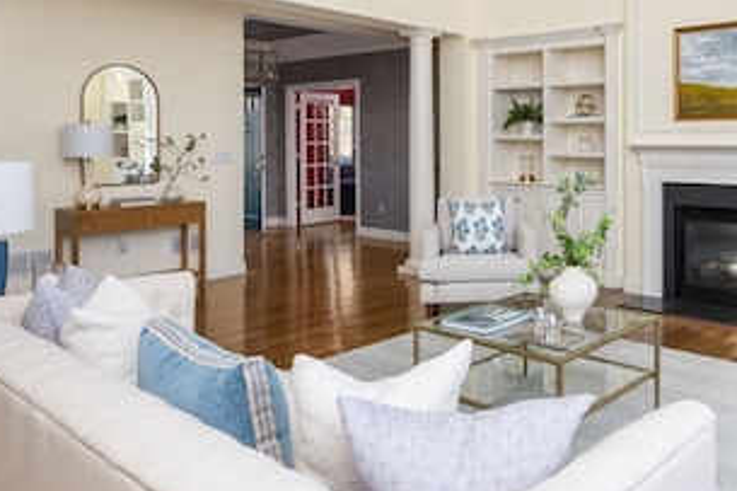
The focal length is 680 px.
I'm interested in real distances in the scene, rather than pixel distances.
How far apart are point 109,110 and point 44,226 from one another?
105 cm

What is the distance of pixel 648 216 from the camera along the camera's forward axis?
5196mm

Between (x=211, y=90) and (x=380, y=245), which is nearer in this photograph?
(x=211, y=90)

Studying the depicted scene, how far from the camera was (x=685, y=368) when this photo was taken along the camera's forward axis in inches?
143

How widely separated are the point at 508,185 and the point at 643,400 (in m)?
3.39

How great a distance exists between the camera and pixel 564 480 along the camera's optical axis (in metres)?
1.07

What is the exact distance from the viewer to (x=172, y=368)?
1.75 m

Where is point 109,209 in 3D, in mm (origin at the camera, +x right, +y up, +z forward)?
(-1940, 335, 5993)

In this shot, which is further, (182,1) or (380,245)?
(380,245)

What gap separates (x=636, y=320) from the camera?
3.22 metres

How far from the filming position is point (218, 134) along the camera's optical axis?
687 cm

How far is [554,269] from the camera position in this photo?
3400mm

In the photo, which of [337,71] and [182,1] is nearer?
[182,1]

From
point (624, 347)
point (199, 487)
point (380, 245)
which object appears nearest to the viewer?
point (199, 487)

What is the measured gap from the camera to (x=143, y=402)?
1.52m

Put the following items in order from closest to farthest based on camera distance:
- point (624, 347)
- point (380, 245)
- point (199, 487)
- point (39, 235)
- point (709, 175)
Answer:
point (199, 487), point (624, 347), point (709, 175), point (39, 235), point (380, 245)

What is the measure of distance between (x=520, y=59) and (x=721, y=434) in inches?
172

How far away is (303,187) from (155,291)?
762cm

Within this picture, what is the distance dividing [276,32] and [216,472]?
373 inches

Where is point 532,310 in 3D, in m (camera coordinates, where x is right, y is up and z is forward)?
(0.85, -0.33, 3.47)

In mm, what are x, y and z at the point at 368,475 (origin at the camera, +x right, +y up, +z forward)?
(15, -359, 1185)

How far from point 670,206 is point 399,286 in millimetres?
2432

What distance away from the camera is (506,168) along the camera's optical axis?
654 centimetres
